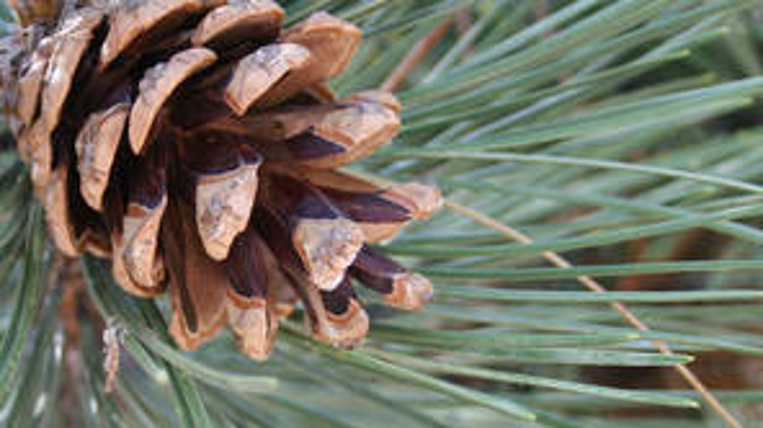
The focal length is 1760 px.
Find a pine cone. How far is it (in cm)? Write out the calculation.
Position in the image: (215, 161)
Edge pixels: (39, 42), (421, 305)
Size in the image = √((421 − 39)² + (305 − 42)²) = 464 px
Real size ≈ 6.0 cm
Distance = focal length × real size ÷ size in the image = 1760 × 6.0 ÷ 464 = 22.8 cm
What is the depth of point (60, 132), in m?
0.234
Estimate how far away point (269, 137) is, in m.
0.233
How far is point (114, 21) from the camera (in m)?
0.222
